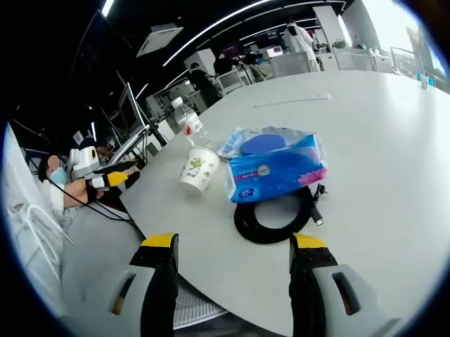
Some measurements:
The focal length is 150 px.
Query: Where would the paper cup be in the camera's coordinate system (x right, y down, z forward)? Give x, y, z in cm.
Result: (-6.1, -0.1, 26.7)
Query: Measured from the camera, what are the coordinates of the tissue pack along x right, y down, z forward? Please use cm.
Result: (6.1, 0.2, 19.6)
